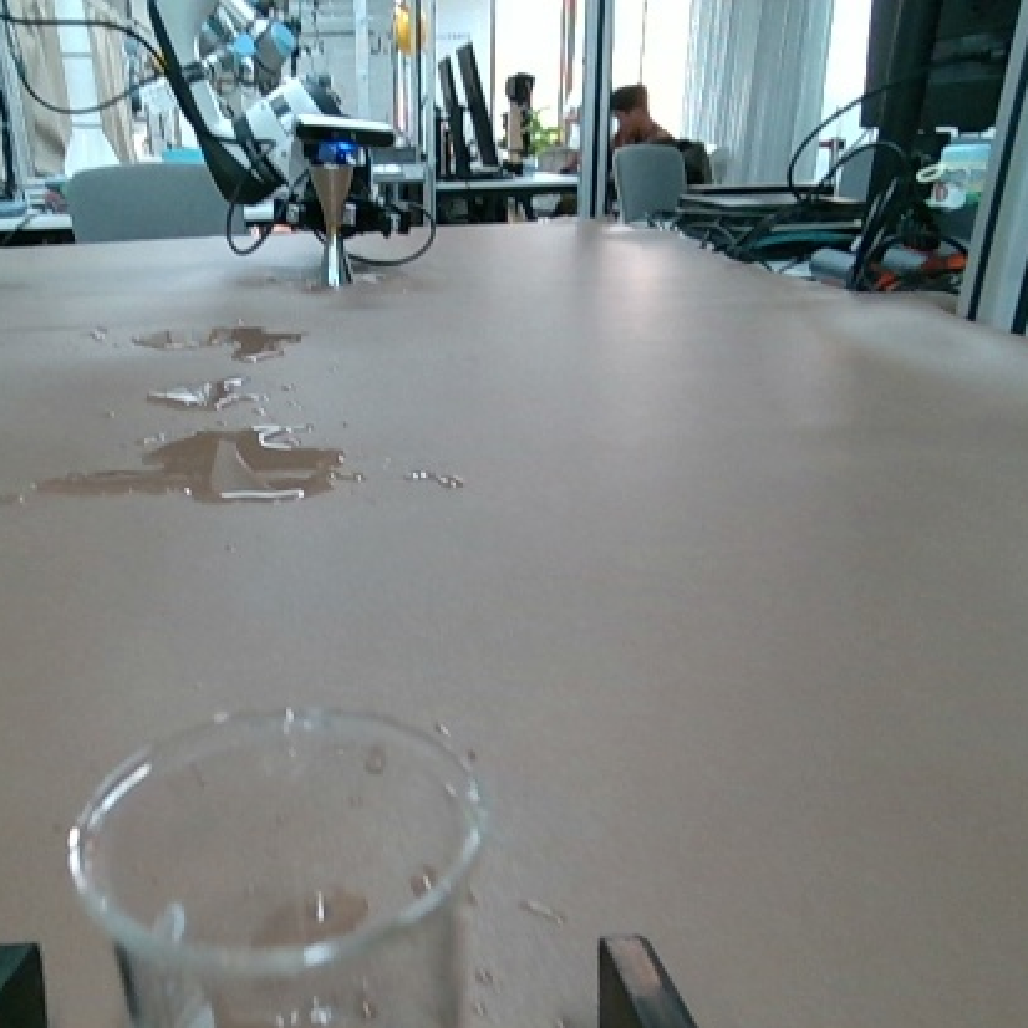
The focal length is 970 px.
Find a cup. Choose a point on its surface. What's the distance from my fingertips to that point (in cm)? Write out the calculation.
Where the fingertips would meet: at (325, 952), depth ≈ 16.4 cm
Cup: at (270, 864), depth ≈ 20.3 cm
Forward = object depth - fingertip depth = 20.3 - 16.4 = 3.9 cm
Right of the fingertips ≈ -1.4 cm
Down from the fingertips ≈ -0.4 cm
Distance = √(forward² + right² + down²) = √(3.9² + (-1.4)² + (-0.4)²) = 4.2 cm
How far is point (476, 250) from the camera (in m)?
1.269
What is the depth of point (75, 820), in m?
0.219
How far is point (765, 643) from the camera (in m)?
0.281
